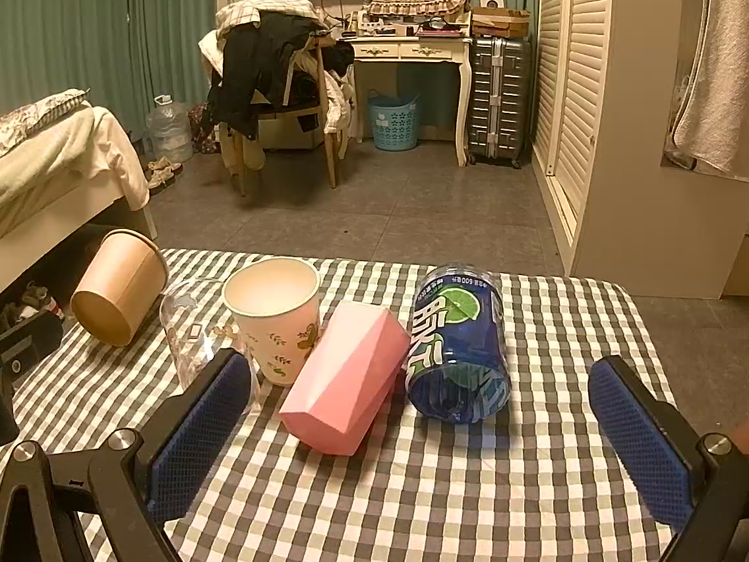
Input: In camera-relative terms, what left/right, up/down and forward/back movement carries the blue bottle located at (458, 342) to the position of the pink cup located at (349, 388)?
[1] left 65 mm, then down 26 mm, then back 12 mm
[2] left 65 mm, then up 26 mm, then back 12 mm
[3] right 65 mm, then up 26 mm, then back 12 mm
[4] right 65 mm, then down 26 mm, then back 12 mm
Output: 1
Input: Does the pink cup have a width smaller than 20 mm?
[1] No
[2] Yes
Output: 1
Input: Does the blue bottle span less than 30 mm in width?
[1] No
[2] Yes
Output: 1
